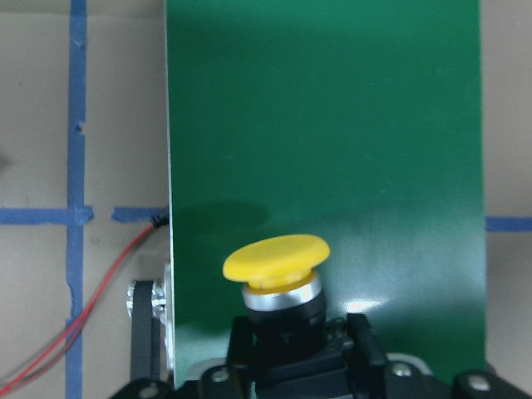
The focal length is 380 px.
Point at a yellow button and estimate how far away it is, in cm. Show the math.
Position in the image: (276, 262)
Endpoints: (224, 275), (329, 249)
Span in pixels = √((329 − 224)² + (275 − 249)²) = 108 px
Actual span ≈ 4.0 cm
Depth = focal length × actual span ÷ span in pixels = 380 × 4.0 ÷ 108 = 14.1 cm
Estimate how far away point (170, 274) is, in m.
0.173
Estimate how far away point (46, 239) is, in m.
0.234
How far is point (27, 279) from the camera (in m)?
0.234
